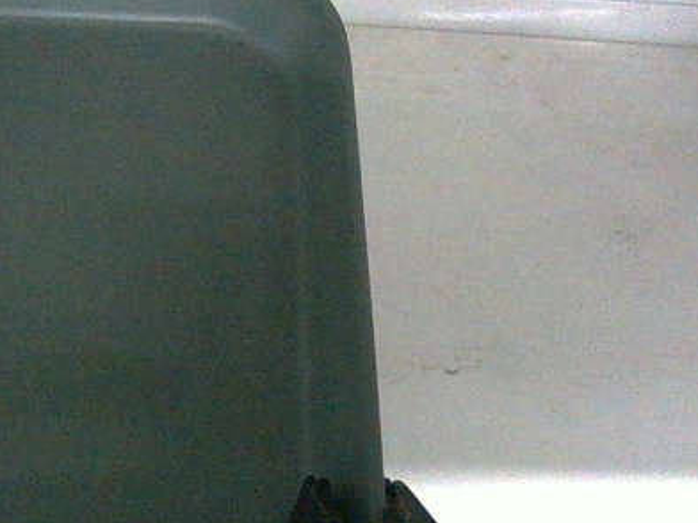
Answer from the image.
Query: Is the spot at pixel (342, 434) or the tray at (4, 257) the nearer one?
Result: That's the spot at pixel (342, 434).
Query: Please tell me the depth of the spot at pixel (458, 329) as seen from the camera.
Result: Estimated at 235 mm.
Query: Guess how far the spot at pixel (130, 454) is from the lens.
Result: Somewhere near 102 mm.
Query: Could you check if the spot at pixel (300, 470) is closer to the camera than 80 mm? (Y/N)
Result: N.
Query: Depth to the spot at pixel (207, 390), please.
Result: Maybe 111 mm.
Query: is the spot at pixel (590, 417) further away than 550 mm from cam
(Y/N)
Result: N.
